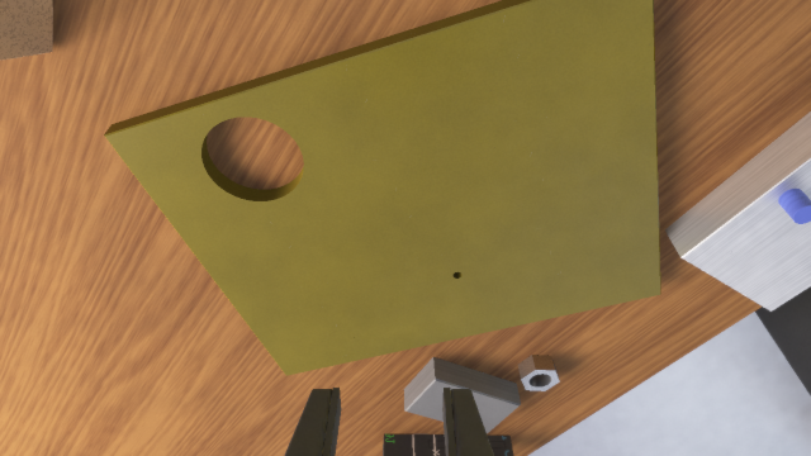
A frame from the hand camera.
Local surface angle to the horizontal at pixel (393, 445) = 90°
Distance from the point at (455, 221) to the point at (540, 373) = 4.7 inches
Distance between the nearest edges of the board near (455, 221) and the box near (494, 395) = 0.8 inches
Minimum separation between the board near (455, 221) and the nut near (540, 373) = 1.4 inches
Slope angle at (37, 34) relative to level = 58°
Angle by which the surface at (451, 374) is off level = 90°
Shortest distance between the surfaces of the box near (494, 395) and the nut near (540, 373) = 0.3 inches
